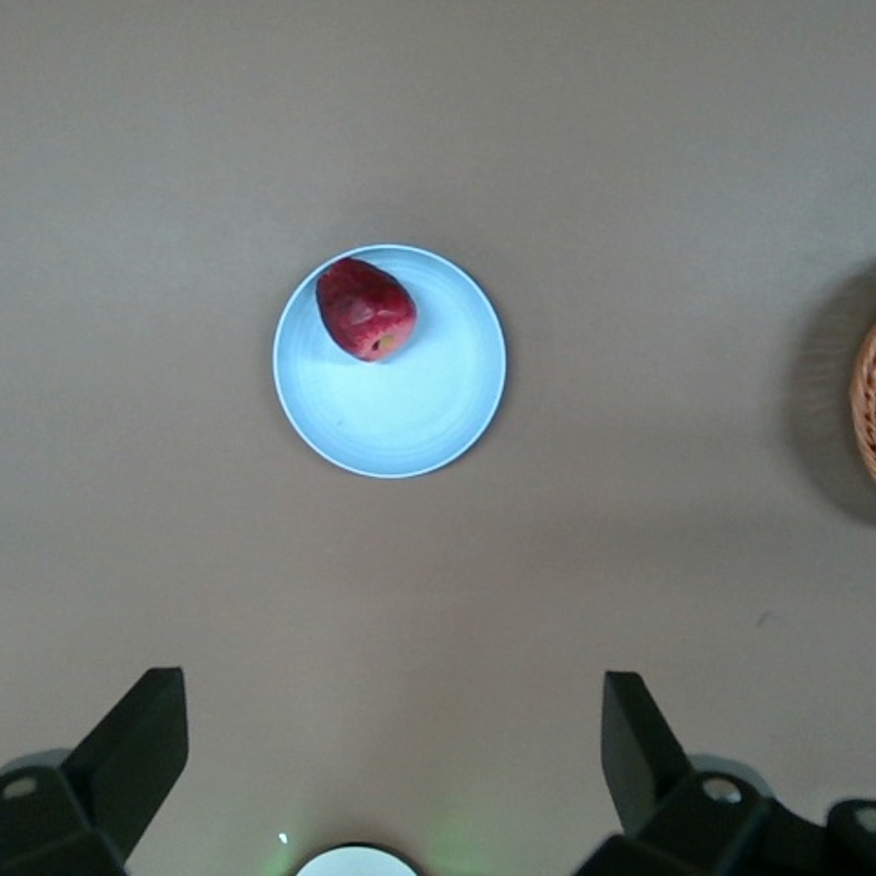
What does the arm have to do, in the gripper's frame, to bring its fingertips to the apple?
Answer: left by 1.7 in, up by 5.2 in, forward by 15.2 in
